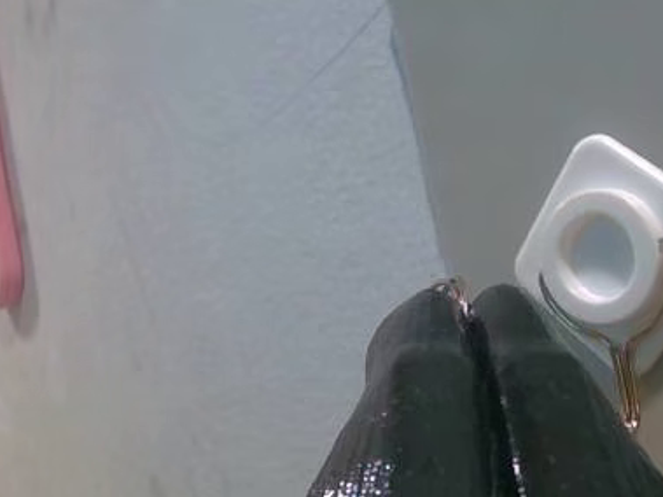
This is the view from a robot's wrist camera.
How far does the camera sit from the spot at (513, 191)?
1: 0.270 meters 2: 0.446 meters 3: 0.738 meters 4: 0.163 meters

4

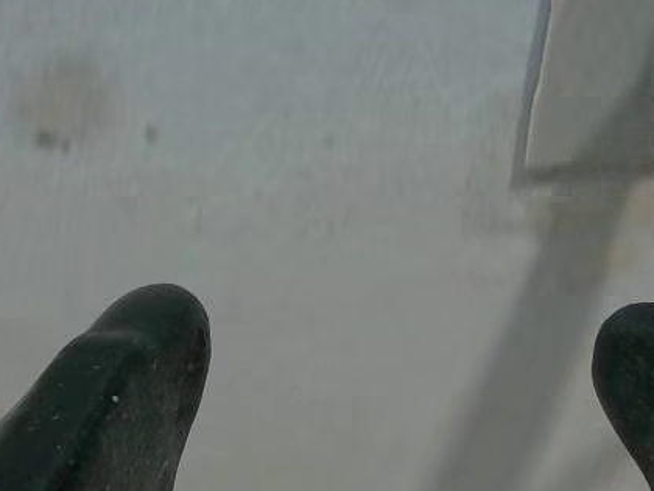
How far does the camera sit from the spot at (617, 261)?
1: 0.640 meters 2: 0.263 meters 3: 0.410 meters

2

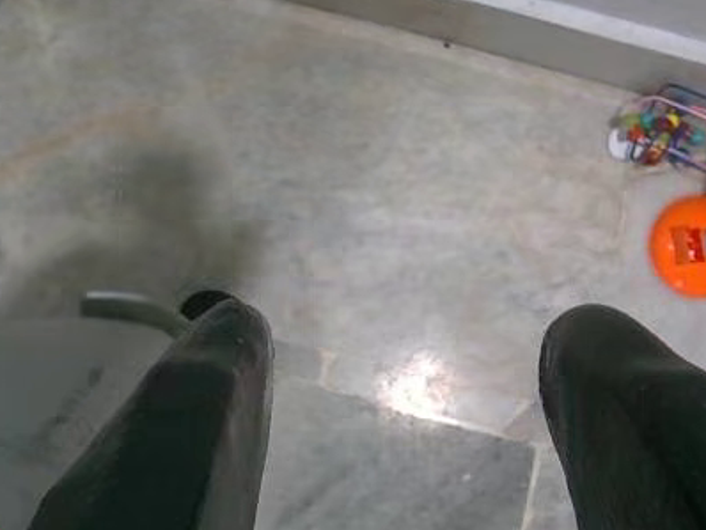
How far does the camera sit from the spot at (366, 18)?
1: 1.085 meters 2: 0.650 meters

2

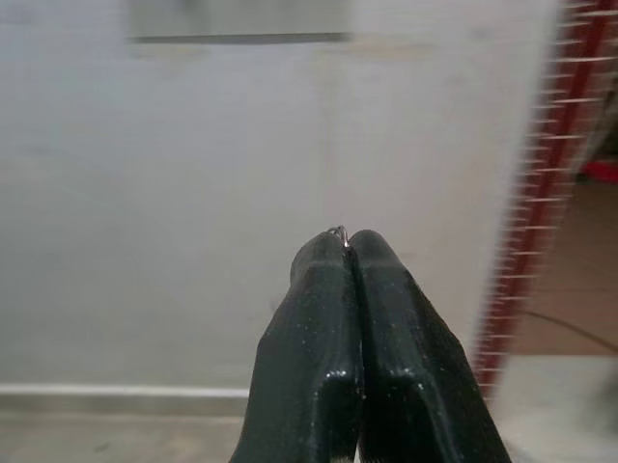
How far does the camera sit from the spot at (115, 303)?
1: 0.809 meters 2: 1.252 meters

1

